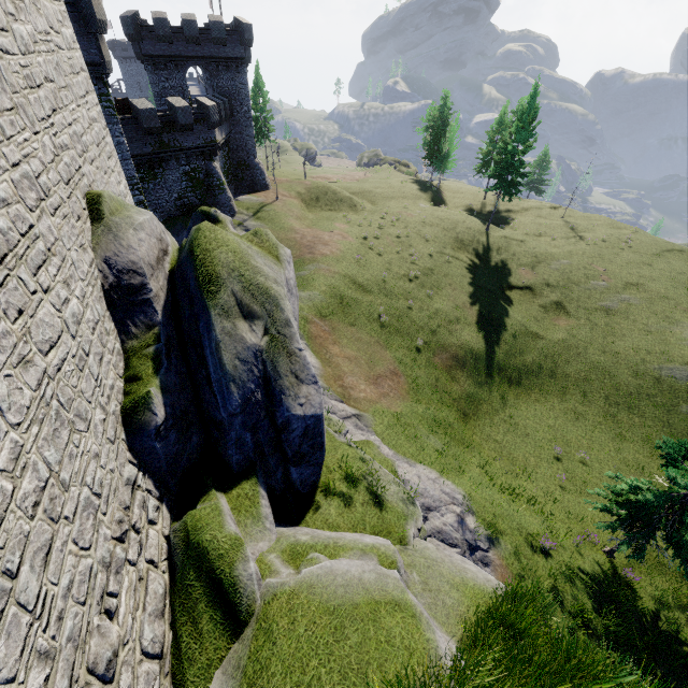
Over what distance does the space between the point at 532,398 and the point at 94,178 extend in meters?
29.4

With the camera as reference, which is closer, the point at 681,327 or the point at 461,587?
the point at 461,587

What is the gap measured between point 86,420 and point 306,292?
1995cm

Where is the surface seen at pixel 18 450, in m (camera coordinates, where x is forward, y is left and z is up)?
(3.83, 3.62, -1.19)

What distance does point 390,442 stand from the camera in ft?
56.5

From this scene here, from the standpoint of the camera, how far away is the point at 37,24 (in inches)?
270

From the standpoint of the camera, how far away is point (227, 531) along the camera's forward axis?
660 centimetres

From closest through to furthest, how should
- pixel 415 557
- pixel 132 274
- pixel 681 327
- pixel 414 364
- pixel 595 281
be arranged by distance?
1. pixel 132 274
2. pixel 415 557
3. pixel 414 364
4. pixel 681 327
5. pixel 595 281

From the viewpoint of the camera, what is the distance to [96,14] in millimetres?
19094

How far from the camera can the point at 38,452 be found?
4148mm

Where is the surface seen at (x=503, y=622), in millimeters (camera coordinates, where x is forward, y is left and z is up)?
(6949, -3225, -5635)

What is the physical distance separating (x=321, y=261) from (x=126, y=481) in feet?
81.8

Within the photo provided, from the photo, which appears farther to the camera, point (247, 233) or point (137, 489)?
point (247, 233)

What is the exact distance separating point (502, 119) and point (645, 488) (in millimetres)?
53771

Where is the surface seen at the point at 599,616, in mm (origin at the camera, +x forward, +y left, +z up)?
(13227, -9817, -10478)

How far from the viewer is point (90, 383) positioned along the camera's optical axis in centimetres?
590

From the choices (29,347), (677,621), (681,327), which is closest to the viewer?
(29,347)

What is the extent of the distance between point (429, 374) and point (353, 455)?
47.6 ft

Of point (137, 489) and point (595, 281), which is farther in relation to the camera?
point (595, 281)

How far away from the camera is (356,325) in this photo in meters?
25.3

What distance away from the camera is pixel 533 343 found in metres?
30.5

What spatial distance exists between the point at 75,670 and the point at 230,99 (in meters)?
46.1

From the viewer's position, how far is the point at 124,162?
2383 cm
